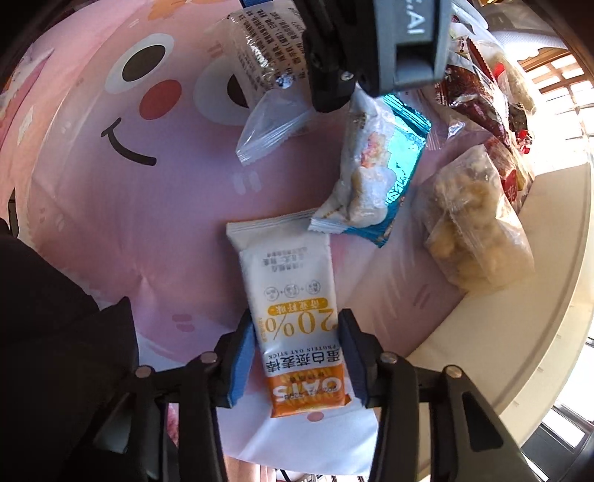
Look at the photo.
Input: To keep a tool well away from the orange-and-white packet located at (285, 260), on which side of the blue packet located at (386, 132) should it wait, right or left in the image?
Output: right
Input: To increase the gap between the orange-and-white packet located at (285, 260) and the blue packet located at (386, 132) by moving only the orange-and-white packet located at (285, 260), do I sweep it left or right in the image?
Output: left
